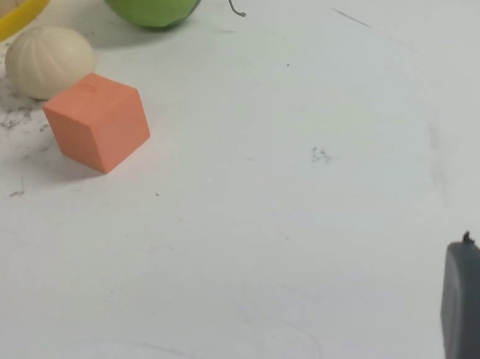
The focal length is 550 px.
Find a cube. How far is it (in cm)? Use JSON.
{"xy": [95, 116], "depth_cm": 28.2}
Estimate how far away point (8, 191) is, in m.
0.29
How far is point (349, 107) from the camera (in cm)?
33.3
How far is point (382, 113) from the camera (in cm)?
32.8
